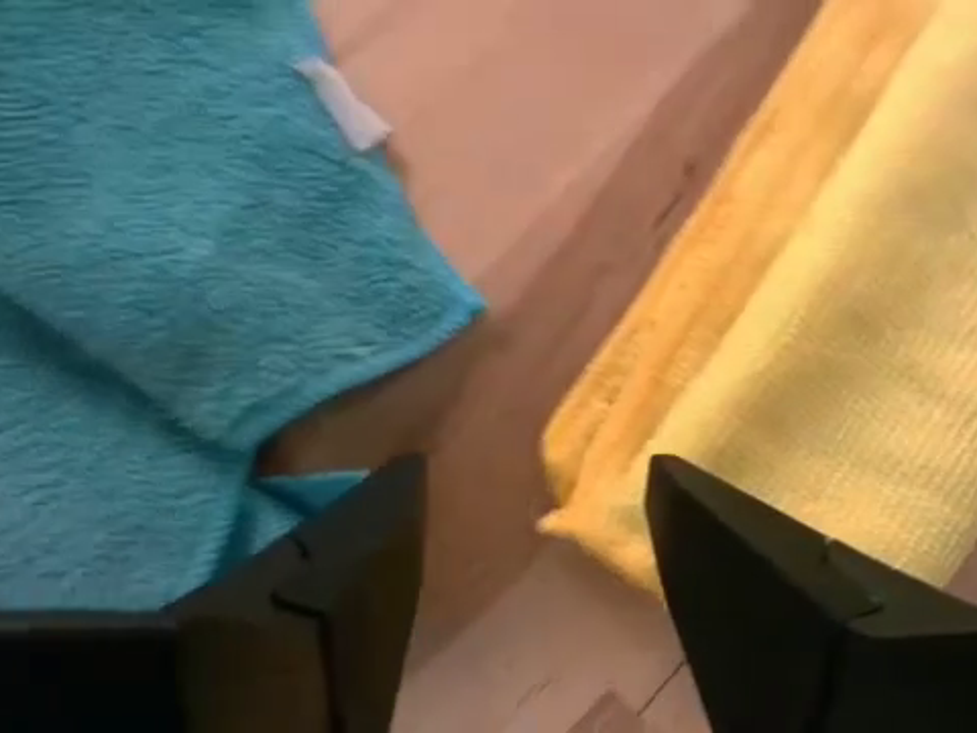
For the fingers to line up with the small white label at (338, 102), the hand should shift 4.7 cm to the left.
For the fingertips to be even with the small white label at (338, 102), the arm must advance 7.6 cm.
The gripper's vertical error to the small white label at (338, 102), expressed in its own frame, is 6.2 cm up.
